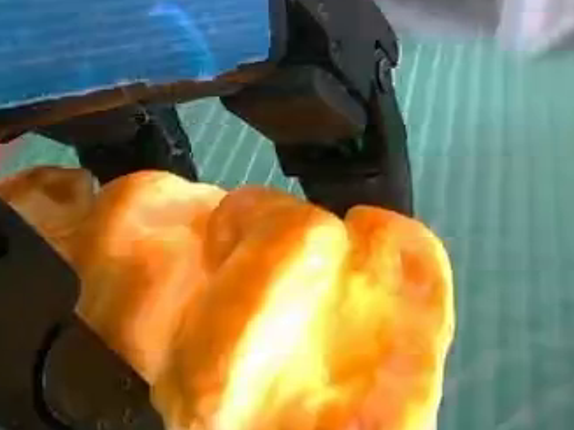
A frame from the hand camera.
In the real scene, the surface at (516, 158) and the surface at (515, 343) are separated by 9 centimetres, point to point.
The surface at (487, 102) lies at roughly 31 centimetres from the camera.
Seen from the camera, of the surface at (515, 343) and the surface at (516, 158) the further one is the surface at (516, 158).
